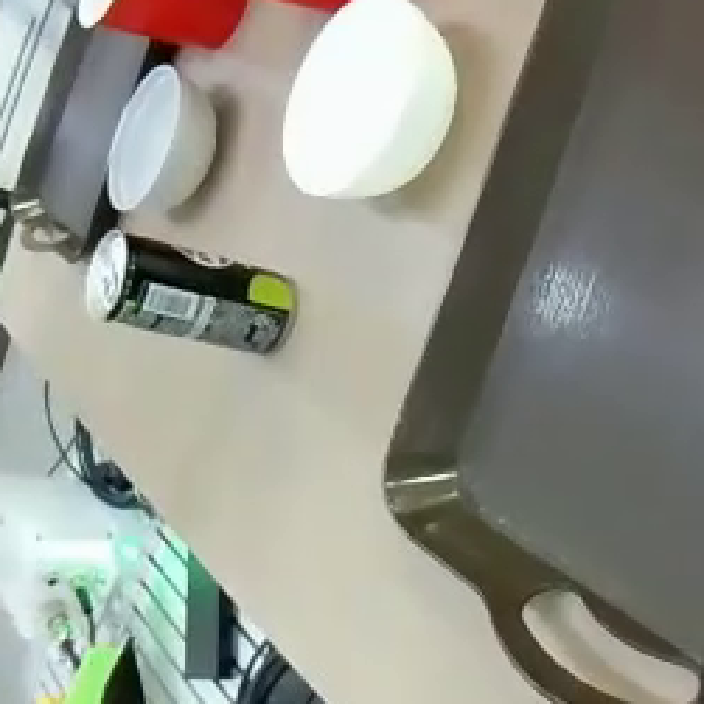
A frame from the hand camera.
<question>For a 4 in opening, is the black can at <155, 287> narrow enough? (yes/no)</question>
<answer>Yes</answer>
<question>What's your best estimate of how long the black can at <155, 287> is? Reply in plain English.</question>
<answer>Best guess, 4.7 in.</answer>
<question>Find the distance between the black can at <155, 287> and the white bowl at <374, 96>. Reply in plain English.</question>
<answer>approx 6.3 in</answer>
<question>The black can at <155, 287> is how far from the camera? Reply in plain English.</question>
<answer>I'd say 21.4 in.</answer>
